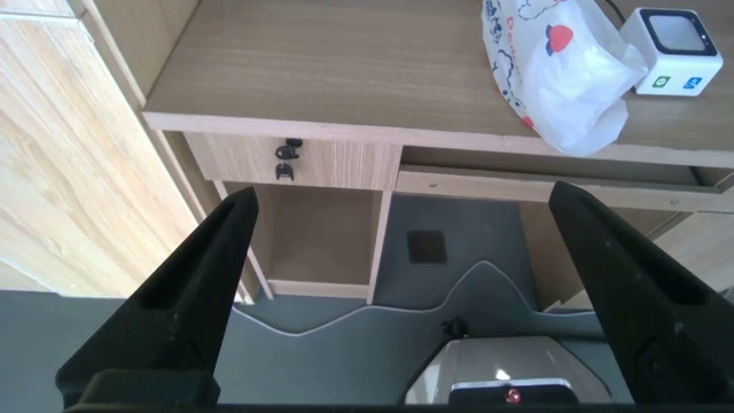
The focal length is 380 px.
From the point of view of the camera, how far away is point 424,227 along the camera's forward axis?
3.799 feet

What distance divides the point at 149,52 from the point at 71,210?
0.322 meters

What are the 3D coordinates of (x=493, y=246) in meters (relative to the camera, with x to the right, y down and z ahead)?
(0.388, 0.100, 1.139)

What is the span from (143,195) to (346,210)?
55.8cm

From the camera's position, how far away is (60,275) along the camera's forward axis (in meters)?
0.821

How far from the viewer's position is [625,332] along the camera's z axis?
0.299 ft

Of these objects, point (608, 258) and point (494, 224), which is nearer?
point (608, 258)

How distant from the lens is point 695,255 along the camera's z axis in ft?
2.341

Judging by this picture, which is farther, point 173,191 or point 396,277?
point 396,277

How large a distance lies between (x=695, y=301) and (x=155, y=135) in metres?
0.513

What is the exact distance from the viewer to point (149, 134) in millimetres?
448

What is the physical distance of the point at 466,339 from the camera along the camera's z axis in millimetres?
911

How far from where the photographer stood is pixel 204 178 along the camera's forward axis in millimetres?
530

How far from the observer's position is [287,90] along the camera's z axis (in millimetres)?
461

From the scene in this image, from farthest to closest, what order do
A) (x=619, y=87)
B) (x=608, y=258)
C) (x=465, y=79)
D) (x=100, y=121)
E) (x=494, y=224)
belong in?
(x=494, y=224) → (x=465, y=79) → (x=100, y=121) → (x=619, y=87) → (x=608, y=258)

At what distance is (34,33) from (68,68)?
0.036 metres

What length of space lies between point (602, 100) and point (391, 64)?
25.7 centimetres

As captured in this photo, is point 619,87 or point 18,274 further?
point 18,274

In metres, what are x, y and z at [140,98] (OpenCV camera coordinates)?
(-0.254, -0.130, 0.421)

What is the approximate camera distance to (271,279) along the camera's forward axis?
91.2 cm

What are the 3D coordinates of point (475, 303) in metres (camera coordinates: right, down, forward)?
(0.303, 0.249, 1.036)

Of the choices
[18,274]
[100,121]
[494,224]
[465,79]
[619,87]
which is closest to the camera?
[619,87]

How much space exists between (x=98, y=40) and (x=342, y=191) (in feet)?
2.443
